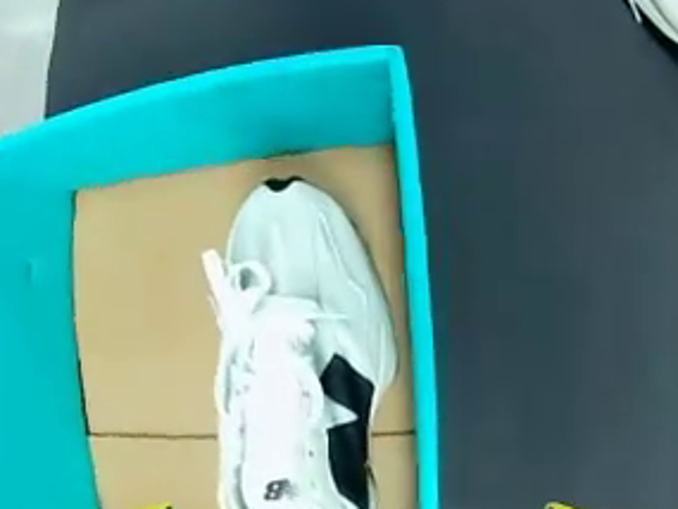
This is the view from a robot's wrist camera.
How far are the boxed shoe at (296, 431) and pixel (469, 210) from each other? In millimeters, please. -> 196 mm
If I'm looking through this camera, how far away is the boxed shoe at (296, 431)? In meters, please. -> 0.258 m
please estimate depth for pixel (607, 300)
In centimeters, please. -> 33.2 cm
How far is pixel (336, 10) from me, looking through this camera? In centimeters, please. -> 37.6 cm
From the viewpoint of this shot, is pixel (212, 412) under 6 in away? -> No
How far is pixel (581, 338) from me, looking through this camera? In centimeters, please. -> 33.3 cm
